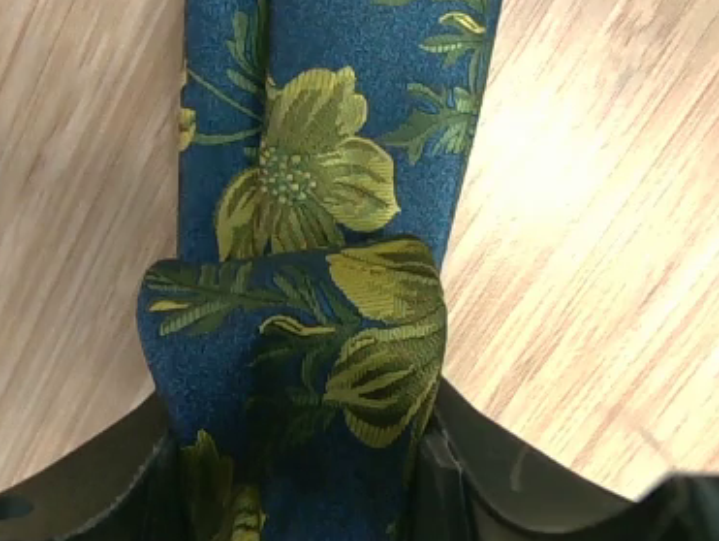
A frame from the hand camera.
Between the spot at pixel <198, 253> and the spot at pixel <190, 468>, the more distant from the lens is the spot at pixel <198, 253>.
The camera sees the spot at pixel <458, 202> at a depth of 14 cm.
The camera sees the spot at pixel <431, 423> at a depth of 10 cm.
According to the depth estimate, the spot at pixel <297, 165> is 12 cm from the camera.
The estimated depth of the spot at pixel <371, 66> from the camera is 12 cm.
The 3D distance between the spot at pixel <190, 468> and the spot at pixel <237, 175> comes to 5 cm.
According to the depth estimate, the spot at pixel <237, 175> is 13 cm from the camera.
